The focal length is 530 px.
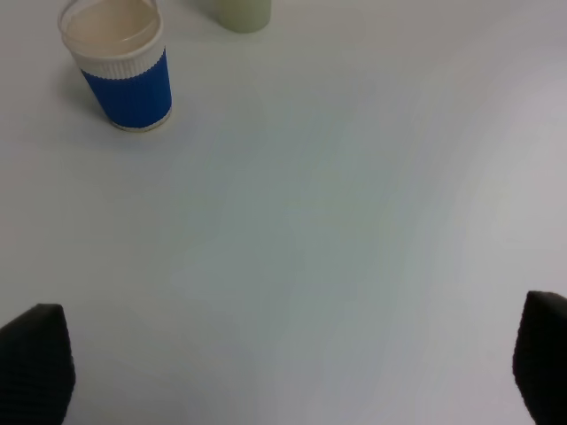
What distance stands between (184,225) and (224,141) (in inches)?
3.64

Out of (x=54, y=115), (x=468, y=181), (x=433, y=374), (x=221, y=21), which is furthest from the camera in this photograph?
(x=221, y=21)

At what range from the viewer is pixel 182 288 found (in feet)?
1.224

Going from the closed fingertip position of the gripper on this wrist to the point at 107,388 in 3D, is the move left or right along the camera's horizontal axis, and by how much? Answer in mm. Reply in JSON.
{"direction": "left", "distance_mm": 112}

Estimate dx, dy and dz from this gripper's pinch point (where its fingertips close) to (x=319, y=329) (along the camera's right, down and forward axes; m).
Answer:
(0.021, 0.045, 0.232)

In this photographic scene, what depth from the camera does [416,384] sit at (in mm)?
330

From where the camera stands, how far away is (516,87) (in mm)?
493

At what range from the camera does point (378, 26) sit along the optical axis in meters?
0.554

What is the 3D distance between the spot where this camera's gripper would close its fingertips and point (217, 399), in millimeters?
226

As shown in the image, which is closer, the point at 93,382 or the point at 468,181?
the point at 93,382

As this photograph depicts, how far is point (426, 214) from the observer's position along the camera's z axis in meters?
0.408

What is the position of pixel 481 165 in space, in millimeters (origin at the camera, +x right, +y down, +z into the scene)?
(163, -41, 437)

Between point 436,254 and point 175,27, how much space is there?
359 mm

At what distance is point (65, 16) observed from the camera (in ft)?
1.333

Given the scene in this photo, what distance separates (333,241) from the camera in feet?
1.294

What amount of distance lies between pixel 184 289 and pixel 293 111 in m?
0.198

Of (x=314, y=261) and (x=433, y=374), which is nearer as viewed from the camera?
(x=433, y=374)

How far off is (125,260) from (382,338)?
0.619ft

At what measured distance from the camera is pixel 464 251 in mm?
387

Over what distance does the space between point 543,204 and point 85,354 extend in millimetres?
346

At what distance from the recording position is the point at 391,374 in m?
0.334

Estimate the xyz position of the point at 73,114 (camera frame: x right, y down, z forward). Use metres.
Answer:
(-0.185, -0.090, 0.481)

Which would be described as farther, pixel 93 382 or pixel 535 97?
pixel 535 97

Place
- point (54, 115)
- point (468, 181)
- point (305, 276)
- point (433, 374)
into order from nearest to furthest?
point (433, 374)
point (305, 276)
point (468, 181)
point (54, 115)

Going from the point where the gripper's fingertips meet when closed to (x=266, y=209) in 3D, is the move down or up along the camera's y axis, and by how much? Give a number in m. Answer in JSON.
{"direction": "up", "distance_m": 0.036}

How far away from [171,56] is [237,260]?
0.250 meters

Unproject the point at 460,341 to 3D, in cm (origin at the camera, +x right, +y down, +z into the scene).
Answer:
(11.5, 8.1, 34.6)
